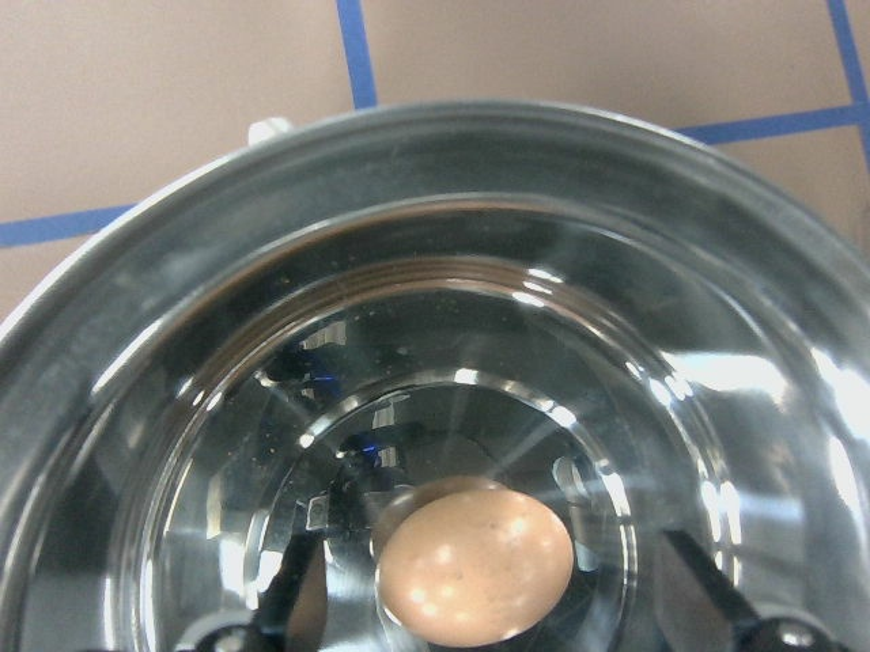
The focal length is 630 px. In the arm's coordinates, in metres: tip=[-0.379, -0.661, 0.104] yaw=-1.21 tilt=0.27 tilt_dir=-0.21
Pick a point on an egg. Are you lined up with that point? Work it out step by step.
Egg: pixel (476, 567)
Spot straight below the gripper: (469, 534)
Error right in the image ~ 0.002 m
Error up in the image ~ -0.009 m
Image right, in the arm's axes = (cos(yaw), sin(yaw)) = (cos(-1.21), sin(-1.21)) = (0.353, -0.936)
Image up, in the arm's axes = (-sin(yaw), cos(yaw)) = (0.936, 0.353)
Move = error right * image right + error up * image up = 0.002 * (0.353, -0.936) + (-0.009) * (0.936, 0.353) = (-0.008, -0.005) m
Target = tip + move = (-0.379, -0.661) + (-0.008, -0.005) = (-0.387, -0.666) m
Distance to move = sqrt((-0.008)**2 + (-0.005)**2) = 0.009 m
Lined up (within 0.02 m)? 0.009 < 0.02, so yes
